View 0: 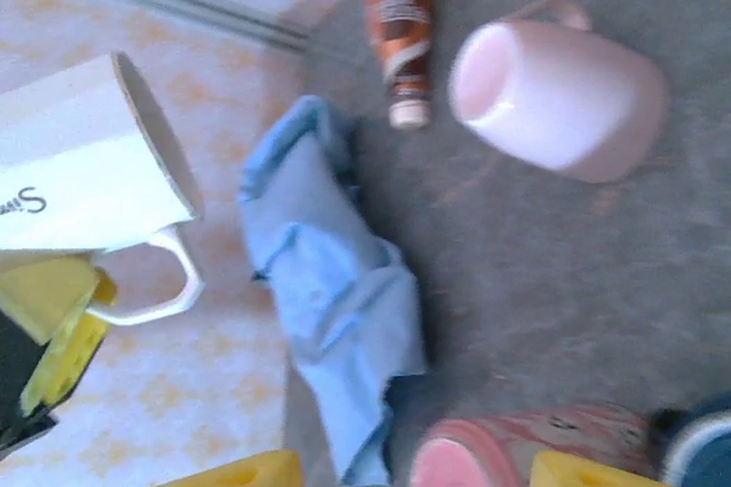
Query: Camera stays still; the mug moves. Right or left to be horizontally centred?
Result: left
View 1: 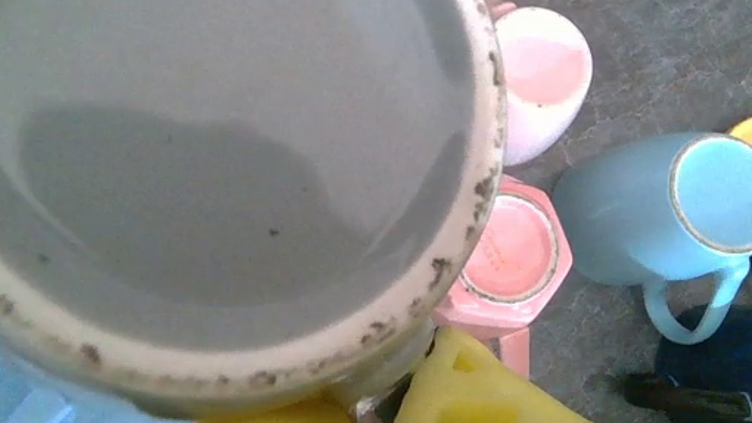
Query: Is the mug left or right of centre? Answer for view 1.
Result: right
